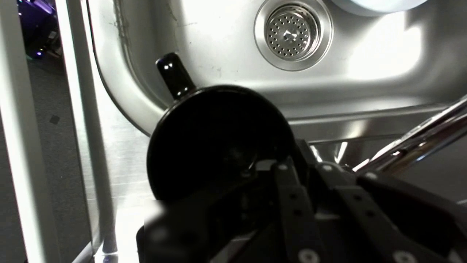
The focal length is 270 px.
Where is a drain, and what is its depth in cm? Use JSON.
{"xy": [294, 22], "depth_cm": 41.5}
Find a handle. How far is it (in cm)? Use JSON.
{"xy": [177, 81], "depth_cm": 17.1}
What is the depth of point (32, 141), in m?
0.199
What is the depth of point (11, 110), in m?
0.188
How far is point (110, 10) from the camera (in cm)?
24.0
